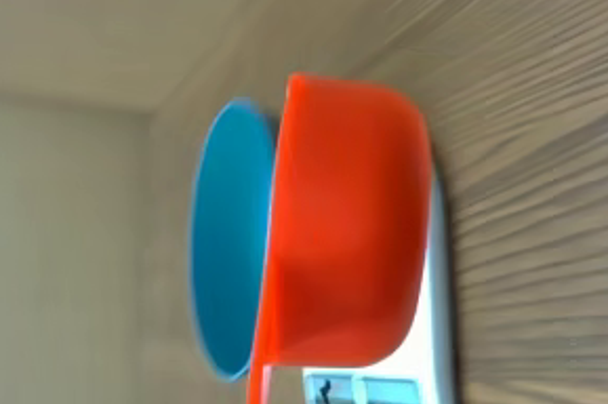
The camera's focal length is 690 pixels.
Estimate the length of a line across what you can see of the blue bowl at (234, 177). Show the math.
Actual size ≈ 16.8 cm
Edge pixels: (216, 370), (240, 100)
Size in pixels = sqrt((240 - 216)^2 + (370 - 100)^2) = 271 px
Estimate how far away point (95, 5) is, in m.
0.760
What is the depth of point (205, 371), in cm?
79.1
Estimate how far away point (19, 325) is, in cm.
107.6
